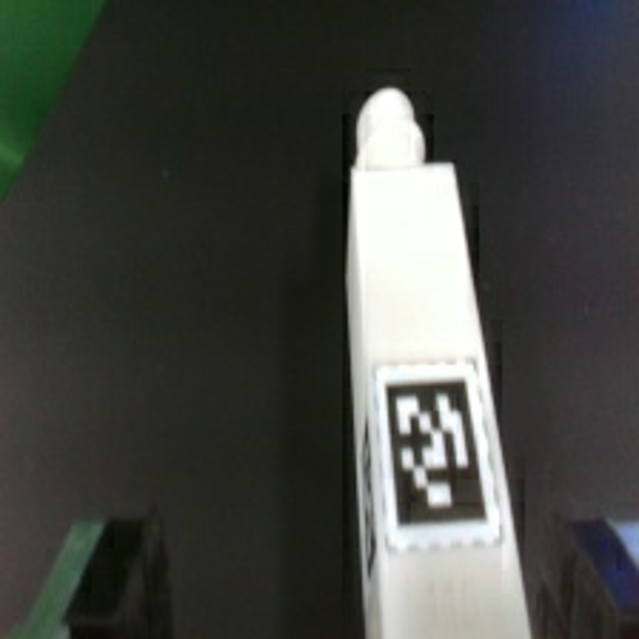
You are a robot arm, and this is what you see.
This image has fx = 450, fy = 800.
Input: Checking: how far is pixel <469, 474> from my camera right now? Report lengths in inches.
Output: 4.0 in
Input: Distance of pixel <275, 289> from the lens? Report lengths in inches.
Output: 6.1 in
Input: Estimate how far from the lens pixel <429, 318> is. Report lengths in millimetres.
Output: 115 mm
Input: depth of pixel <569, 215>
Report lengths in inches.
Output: 6.7 in
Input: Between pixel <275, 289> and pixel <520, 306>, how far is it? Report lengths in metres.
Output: 0.084 m
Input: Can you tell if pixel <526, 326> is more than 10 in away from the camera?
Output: No
